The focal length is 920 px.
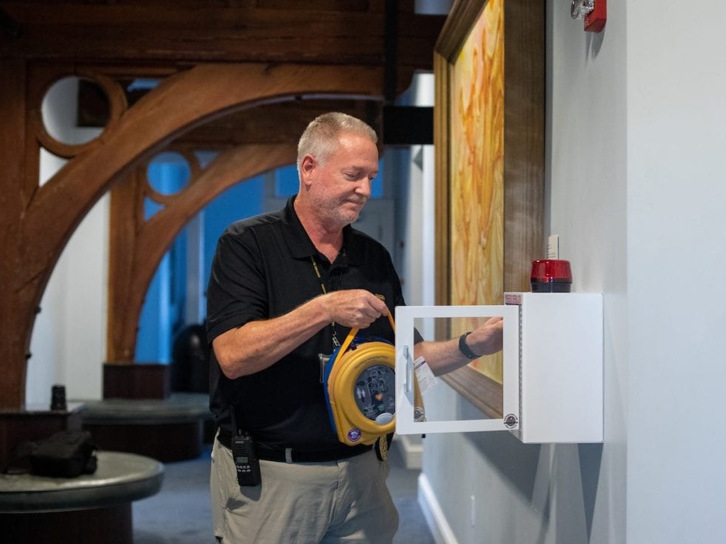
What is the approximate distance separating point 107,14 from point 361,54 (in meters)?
1.26

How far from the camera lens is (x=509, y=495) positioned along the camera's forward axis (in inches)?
107

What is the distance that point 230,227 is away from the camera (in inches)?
81.0

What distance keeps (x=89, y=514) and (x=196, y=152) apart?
6.10 metres

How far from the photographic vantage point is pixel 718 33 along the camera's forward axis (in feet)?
5.32

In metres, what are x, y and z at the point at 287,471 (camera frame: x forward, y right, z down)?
(2.01, -0.16, 0.43)

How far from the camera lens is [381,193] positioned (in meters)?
10.9

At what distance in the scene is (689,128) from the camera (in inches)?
64.2

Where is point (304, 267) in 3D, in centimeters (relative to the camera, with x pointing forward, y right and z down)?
(206, -13, -1)

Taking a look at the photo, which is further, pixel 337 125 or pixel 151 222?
pixel 151 222

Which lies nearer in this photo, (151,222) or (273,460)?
(273,460)

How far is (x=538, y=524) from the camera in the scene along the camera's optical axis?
91.9 inches

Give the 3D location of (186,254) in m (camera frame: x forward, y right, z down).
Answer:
(11.30, -2.16, -0.21)

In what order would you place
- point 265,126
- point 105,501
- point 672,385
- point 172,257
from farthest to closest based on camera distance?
point 172,257, point 265,126, point 105,501, point 672,385

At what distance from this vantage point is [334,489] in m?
2.03

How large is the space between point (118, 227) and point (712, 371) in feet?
22.6

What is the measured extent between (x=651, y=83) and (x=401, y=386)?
28.8 inches

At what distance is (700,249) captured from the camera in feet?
5.32

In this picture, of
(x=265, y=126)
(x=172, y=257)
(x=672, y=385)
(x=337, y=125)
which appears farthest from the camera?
(x=172, y=257)

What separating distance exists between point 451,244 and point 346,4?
178cm

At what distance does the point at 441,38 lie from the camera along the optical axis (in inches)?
134

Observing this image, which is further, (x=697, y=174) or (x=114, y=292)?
(x=114, y=292)

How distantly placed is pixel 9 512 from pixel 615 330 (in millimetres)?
3006
